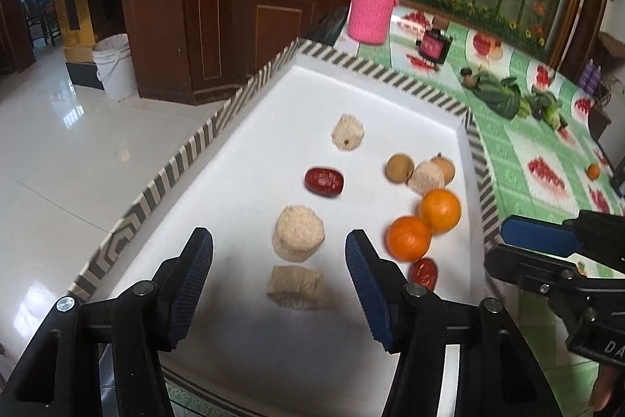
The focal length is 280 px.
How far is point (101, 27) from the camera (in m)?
1.424
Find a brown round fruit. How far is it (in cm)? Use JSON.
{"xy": [398, 169], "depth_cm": 20.7}
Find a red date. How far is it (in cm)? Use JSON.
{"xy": [320, 180], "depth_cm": 19.1}
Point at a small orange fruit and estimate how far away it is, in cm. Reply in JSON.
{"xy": [408, 235], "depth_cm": 15.8}
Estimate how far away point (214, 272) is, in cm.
15.1
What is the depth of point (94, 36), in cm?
142.0
